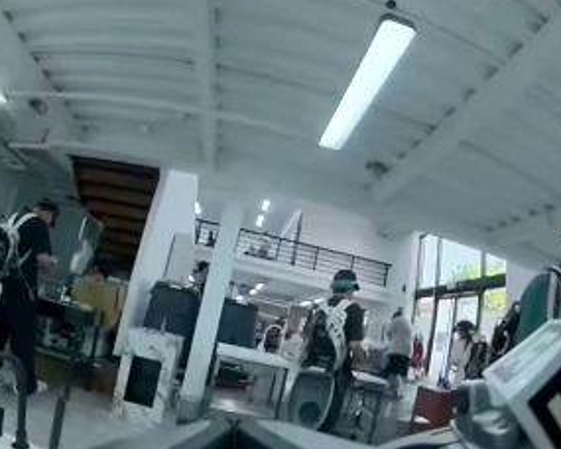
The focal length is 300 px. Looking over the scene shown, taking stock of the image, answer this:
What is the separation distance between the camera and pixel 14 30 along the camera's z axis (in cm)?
164.6

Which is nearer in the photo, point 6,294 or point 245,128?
point 6,294

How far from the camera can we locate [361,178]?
3361 mm

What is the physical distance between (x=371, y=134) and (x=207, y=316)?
227.0 centimetres

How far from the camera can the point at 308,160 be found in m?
3.236

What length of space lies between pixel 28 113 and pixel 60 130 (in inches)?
16.72

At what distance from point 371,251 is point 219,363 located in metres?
4.123

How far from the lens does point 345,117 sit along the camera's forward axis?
203.9cm

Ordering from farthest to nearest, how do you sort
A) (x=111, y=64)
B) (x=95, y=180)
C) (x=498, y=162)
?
(x=95, y=180)
(x=498, y=162)
(x=111, y=64)

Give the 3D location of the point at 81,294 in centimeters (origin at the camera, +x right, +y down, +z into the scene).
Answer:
(-200.4, 66.4, 253.4)

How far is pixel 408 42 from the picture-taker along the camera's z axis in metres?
1.407

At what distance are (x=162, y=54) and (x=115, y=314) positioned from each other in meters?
2.426

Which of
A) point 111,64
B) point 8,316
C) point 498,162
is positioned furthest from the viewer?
point 498,162

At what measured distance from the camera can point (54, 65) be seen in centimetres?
210.2

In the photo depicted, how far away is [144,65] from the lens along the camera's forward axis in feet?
7.114

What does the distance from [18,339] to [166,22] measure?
8.498 ft

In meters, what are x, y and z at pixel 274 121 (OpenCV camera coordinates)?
(-0.040, -0.939, 2.694)

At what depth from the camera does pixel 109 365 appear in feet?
7.975

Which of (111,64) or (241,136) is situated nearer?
(111,64)

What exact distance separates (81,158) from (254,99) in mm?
2570

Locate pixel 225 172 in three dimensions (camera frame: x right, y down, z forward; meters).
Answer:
(-0.587, -0.576, 3.205)

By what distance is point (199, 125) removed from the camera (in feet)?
9.554
